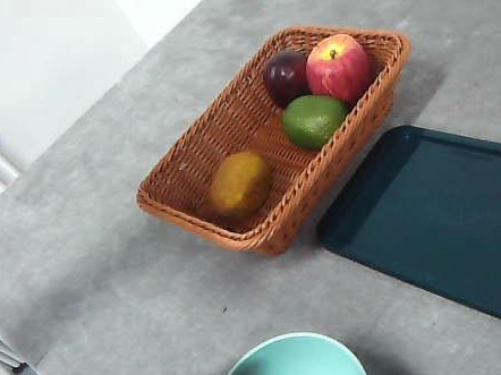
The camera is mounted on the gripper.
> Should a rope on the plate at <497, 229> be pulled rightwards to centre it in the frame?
No.
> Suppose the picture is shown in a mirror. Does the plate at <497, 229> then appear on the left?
Yes.
